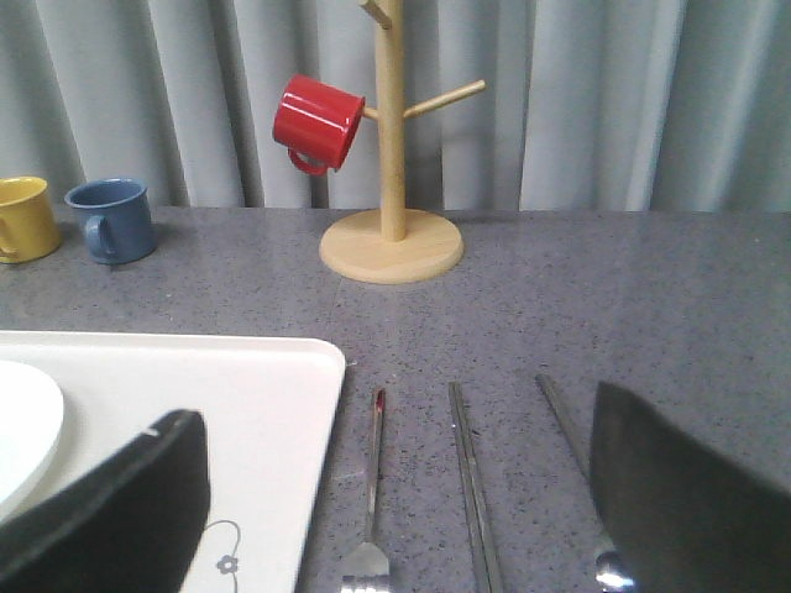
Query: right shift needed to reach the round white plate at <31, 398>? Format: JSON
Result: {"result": false}
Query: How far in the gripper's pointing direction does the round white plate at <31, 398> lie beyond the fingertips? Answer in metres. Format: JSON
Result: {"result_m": 0.272}
